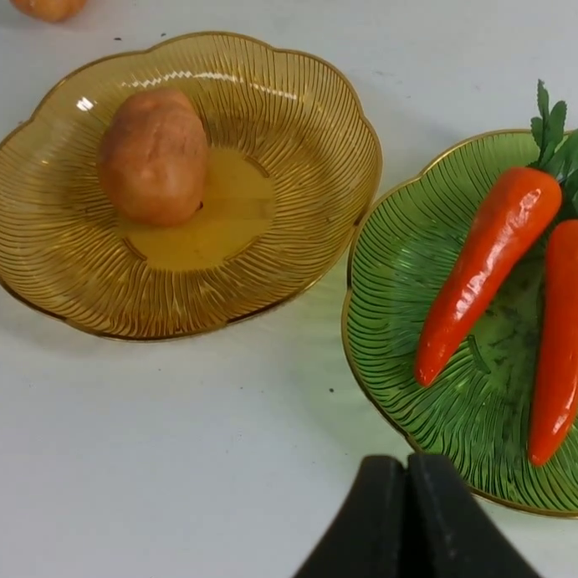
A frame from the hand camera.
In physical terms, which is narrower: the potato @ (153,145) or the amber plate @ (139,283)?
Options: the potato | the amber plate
the potato
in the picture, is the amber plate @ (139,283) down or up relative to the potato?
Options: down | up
down
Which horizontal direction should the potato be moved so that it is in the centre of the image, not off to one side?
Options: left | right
right
